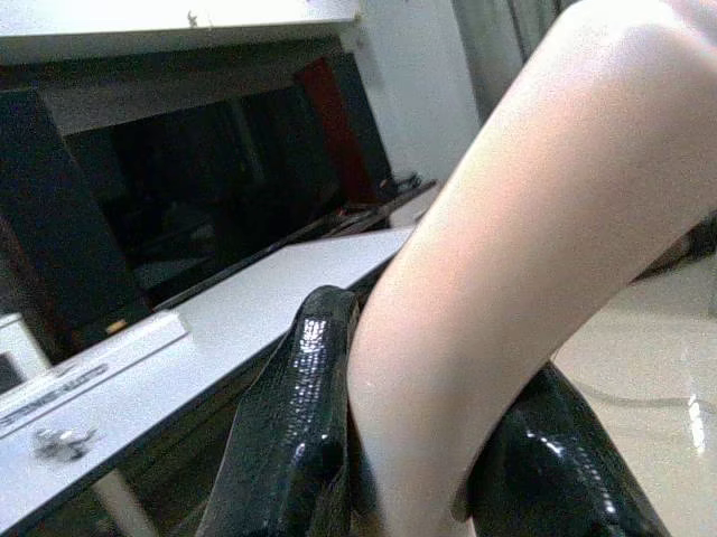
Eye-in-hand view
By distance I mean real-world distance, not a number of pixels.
dist point (56, 401) to point (281, 352)? Round it. That's roughly 0.99 m.
How far into the scene is point (56, 401), counting from the camera? Round it. Estimated at 0.85 m.
what is distance of point (518, 326) to the camera
Round it. Its depth is about 0.06 m.
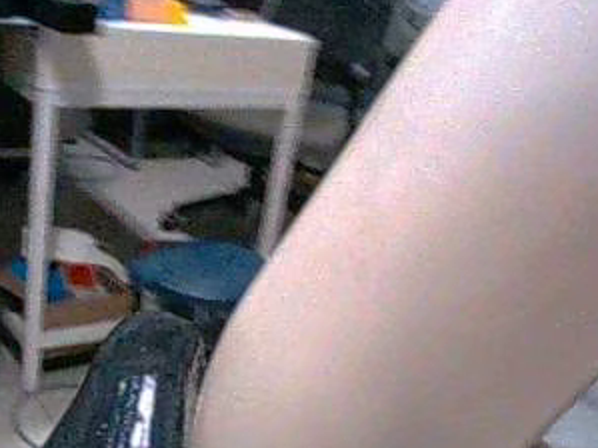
dist point (151, 299) to point (347, 289)? Round it. That's roughly 1.20 m.
How far into the scene is point (49, 143), counting from the camera? Round it. Estimated at 1.19 m.
what is distance of point (97, 291) to the camera
Round it. Its depth is about 1.40 m.
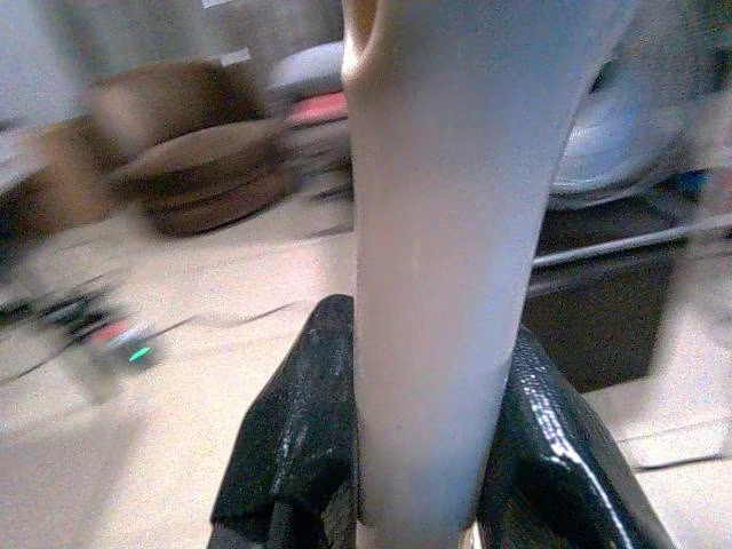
dist point (135, 498) to point (422, 488)? Round it. That's roughly 1.00 m.
How far into the scene is point (422, 488), counting from the camera? Round it. Estimated at 0.06 m.
what is distance of point (625, 122) to the camera
Round it. Its depth is about 0.78 m.
